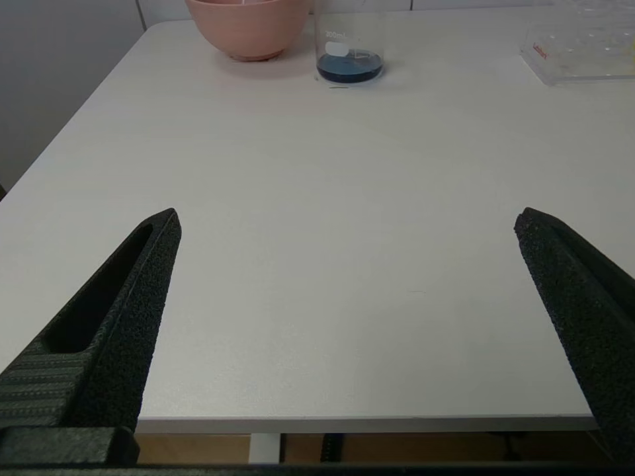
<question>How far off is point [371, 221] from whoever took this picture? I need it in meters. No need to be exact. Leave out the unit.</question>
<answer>0.30</answer>
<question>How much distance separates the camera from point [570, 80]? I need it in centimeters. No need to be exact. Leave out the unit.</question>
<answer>43</answer>
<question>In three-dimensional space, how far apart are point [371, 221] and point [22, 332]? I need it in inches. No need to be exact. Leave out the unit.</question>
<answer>9</answer>
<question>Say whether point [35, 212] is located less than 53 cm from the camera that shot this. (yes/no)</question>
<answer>yes</answer>
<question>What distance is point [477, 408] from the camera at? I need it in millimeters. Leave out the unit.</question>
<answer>207</answer>
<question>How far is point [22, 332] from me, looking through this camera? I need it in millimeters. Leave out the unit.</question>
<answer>253</answer>
